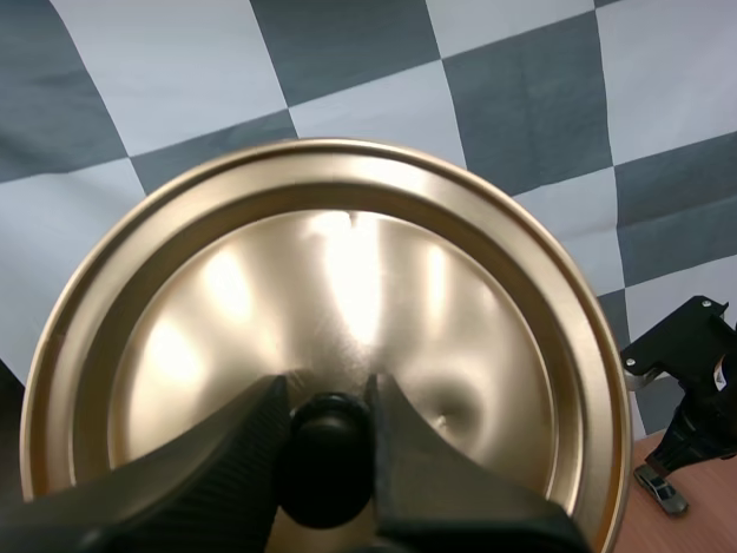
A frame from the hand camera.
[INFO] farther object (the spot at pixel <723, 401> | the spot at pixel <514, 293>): spot at pixel <723, 401>
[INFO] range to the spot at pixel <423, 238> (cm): 14.9
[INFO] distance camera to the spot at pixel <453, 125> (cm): 47.1
